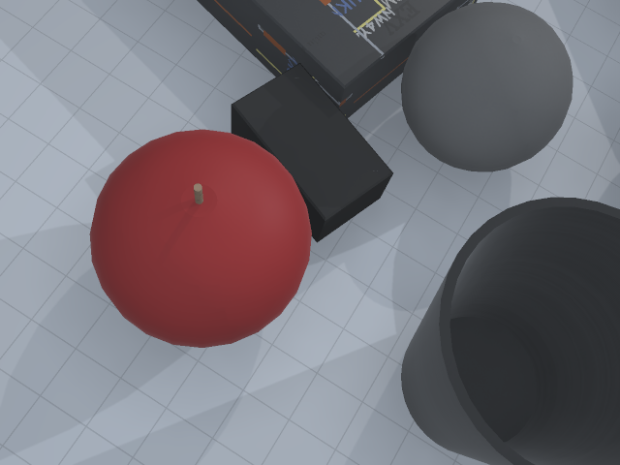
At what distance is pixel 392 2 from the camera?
0.939ft

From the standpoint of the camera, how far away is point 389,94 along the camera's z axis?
31.5 cm

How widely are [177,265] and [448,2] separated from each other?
0.167 m

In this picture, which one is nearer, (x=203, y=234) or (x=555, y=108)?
(x=203, y=234)

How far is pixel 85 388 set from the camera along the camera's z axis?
25.7 cm

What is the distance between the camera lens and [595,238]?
210 millimetres

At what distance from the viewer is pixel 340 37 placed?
27.8cm

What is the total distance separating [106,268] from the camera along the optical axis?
0.720 feet

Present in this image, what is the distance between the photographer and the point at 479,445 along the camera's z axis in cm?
18.7

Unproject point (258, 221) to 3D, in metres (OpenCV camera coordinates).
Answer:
(-0.016, -0.004, 0.215)

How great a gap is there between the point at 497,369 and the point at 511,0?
185 mm

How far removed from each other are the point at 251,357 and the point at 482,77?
137 millimetres

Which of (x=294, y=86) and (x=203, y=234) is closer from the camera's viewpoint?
(x=203, y=234)

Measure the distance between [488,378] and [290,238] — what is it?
0.107 m

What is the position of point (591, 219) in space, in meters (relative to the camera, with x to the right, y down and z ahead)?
(0.084, -0.004, 0.203)

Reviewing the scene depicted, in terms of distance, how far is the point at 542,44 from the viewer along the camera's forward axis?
0.252m

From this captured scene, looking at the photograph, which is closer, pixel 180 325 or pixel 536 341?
pixel 180 325
